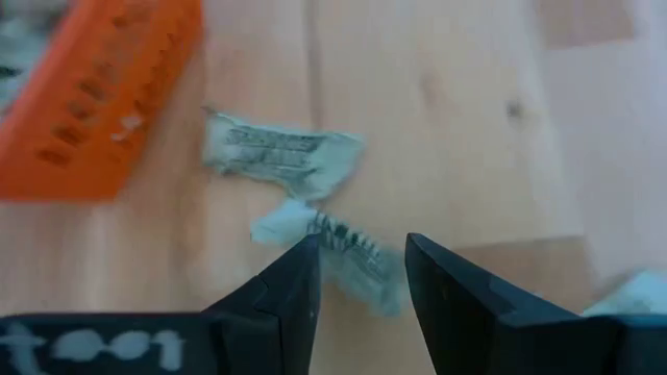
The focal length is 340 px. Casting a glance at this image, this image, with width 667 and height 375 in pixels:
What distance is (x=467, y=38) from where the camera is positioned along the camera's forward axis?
0.138 metres

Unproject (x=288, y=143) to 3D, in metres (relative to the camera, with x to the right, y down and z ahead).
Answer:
(-0.017, -0.017, 0.122)

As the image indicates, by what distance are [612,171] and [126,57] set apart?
169 mm

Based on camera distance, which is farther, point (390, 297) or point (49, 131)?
point (390, 297)

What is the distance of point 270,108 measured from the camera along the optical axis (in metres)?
0.135

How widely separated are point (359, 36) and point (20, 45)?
0.394ft

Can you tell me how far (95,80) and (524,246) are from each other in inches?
5.67

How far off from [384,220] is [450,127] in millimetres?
45

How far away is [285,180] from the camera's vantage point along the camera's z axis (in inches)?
4.80

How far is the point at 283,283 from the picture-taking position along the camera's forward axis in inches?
2.77

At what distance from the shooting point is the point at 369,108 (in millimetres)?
133

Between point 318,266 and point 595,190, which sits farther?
point 595,190

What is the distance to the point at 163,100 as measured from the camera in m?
0.134

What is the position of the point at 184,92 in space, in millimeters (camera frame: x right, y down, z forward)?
(-63, -41, 139)

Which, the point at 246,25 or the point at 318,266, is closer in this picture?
the point at 318,266

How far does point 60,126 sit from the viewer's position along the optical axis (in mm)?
87

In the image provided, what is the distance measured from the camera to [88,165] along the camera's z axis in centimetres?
10.5

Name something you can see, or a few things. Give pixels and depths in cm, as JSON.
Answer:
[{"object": "small pale green paper sachet", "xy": [349, 253], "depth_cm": 10.8}]
